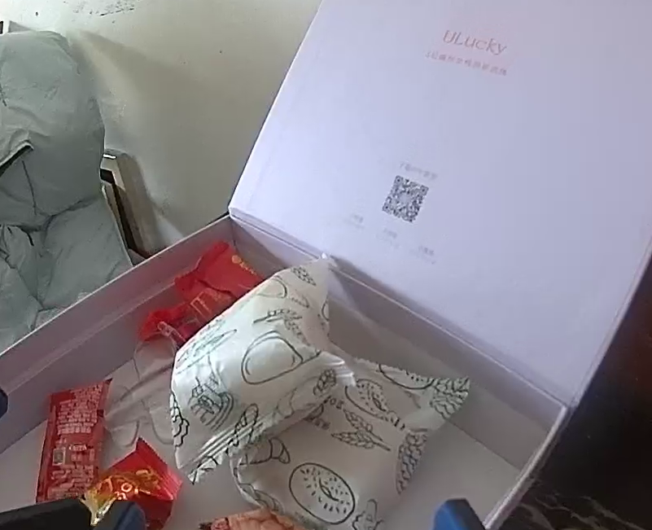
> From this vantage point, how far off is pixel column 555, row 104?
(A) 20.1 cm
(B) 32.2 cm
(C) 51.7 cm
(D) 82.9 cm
(A) 20.1 cm
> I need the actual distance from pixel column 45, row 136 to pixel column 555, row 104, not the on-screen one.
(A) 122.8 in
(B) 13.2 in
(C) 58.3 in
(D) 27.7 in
(D) 27.7 in
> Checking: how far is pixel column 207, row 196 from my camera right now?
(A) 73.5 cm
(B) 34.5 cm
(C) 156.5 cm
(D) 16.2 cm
(A) 73.5 cm
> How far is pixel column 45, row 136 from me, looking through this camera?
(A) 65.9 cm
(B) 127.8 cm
(A) 65.9 cm
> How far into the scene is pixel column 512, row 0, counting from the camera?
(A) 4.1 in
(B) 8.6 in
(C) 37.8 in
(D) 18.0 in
(B) 8.6 in
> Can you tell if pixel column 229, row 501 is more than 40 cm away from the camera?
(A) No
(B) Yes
(A) No
